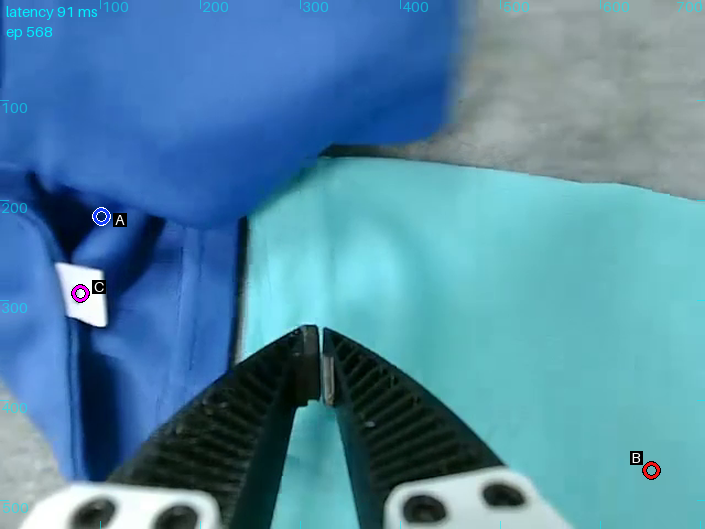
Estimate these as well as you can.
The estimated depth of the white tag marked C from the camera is 0.12 m.
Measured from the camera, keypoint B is 0.14 m away.
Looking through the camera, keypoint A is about 0.14 m away.
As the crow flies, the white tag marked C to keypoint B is 0.16 m.
